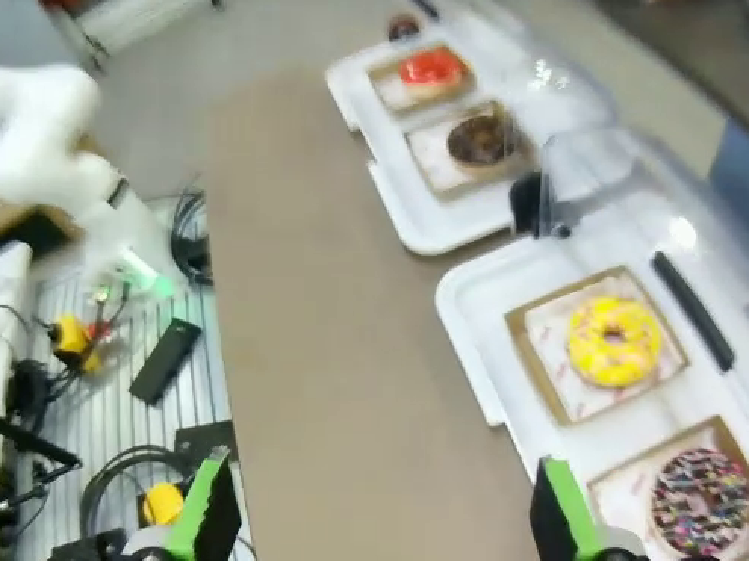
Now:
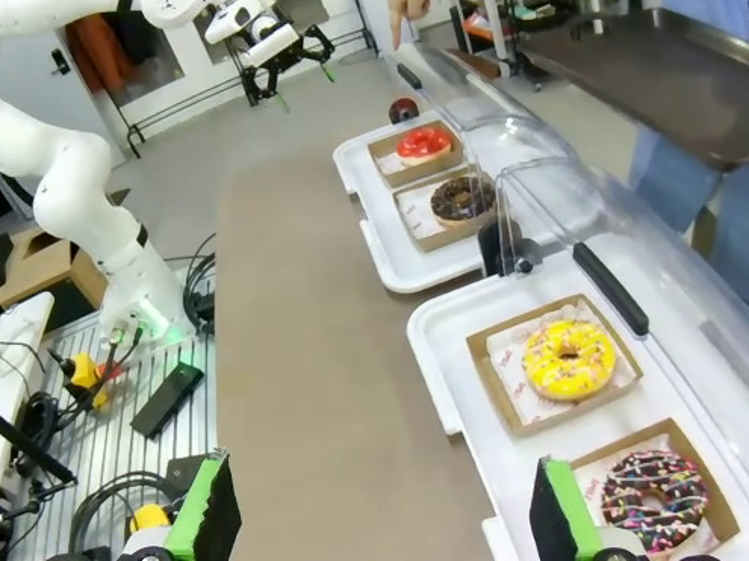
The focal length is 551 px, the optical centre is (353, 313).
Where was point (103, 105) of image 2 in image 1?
[60, 20]
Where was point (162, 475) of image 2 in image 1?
[170, 448]
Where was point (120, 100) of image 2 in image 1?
[76, 12]
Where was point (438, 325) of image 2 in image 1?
[469, 295]
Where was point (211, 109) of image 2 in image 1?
[176, 16]
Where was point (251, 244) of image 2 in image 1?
[245, 188]
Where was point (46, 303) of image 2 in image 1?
[22, 256]
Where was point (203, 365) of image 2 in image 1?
[200, 320]
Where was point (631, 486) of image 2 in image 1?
[681, 490]
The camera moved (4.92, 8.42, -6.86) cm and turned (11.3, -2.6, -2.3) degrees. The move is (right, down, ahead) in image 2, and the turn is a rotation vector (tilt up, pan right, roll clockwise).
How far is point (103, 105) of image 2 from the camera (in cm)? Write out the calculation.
In image 1: (60, 20)
Lens distortion: too large to triangulate
Depth ~ 385.7 cm
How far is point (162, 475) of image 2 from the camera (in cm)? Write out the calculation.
In image 1: (170, 448)
Lens distortion: too large to triangulate
Depth ~ 79.7 cm
